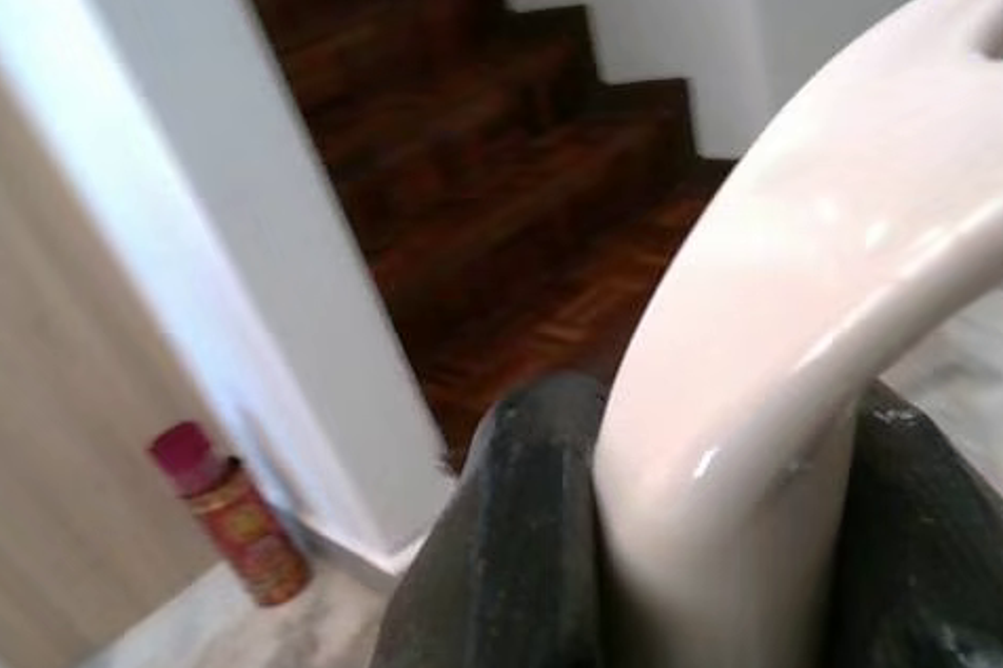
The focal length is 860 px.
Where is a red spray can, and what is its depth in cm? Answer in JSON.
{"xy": [234, 508], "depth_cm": 122.0}
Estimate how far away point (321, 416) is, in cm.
104.0
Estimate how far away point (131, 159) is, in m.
0.947
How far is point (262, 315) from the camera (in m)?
0.962
